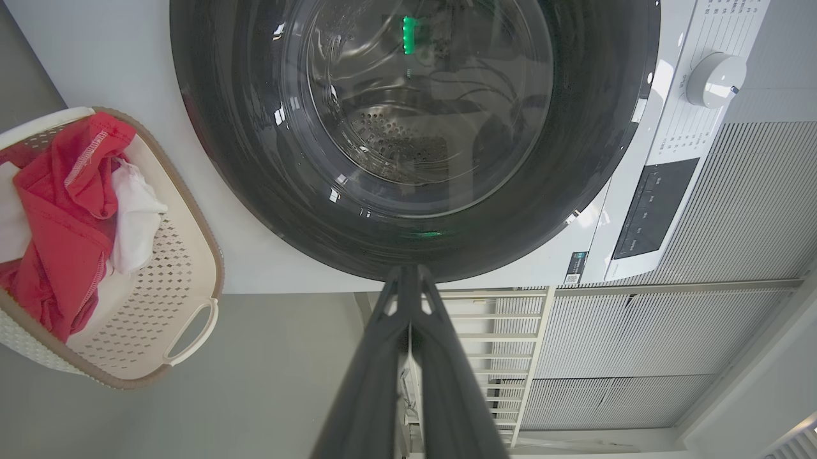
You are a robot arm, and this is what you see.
**Which way should the camera pan to bring the red garment at (83, 163) to the centre of the view, left or right? Answer in JSON.**
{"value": "left"}

**Hit the basket at (151, 300) sideways toward the farthest side edge of the frame. Which way is that, right or left? Answer in JSON.**
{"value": "right"}

